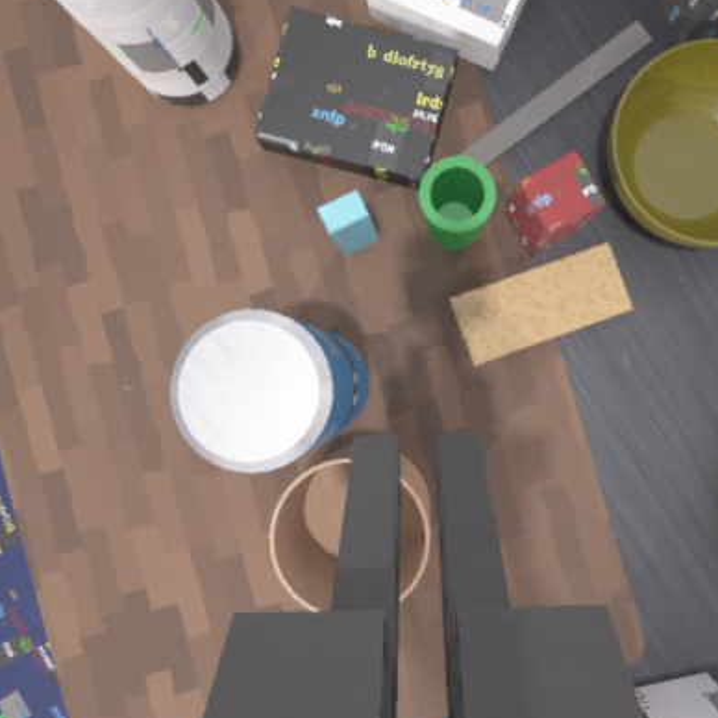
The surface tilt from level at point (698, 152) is 0 deg.
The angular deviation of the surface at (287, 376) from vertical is 90 deg.
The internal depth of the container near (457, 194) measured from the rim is 5.5 cm.
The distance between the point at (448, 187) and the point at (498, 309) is 6.3 cm.
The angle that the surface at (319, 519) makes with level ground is 0 deg.
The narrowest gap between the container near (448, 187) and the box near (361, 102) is 0.7 cm.
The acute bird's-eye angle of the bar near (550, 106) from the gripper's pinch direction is 36 deg.
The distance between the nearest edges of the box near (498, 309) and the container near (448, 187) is 2.2 cm.
